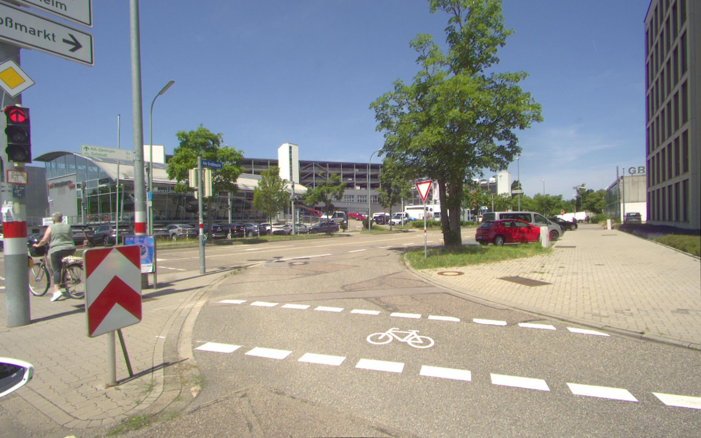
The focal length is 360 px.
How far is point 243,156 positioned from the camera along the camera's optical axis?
25.4 meters

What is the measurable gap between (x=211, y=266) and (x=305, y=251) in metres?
6.81

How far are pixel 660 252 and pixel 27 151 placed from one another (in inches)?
740

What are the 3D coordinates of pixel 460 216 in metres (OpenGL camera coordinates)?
(4.79, 0.39, -15.72)

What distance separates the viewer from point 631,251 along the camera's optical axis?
14.5 m

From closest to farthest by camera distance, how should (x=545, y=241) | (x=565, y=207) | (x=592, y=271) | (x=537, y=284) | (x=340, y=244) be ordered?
1. (x=537, y=284)
2. (x=592, y=271)
3. (x=545, y=241)
4. (x=340, y=244)
5. (x=565, y=207)

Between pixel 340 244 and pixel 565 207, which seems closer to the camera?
pixel 340 244

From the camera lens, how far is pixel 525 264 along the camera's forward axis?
467 inches

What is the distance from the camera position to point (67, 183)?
49.0 metres

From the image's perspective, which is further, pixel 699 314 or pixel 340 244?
pixel 340 244

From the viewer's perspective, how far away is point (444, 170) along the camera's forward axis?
13.8 m

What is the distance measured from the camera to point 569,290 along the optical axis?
7.89m

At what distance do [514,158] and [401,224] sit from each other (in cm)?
4334

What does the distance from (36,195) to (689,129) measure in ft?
276

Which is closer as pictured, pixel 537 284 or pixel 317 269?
pixel 537 284

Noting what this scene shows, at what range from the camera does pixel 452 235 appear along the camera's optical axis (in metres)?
15.1

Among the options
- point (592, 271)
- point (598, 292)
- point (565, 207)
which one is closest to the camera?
point (598, 292)

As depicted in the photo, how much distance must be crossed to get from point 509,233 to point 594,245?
3970 millimetres

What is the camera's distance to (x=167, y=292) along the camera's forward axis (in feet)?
27.1

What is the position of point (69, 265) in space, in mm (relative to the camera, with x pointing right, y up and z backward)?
(-5664, -765, -7225)

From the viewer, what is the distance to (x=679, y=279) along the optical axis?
27.7 ft

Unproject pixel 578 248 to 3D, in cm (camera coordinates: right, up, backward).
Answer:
(1055, -103, -1661)

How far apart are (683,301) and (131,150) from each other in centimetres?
1193
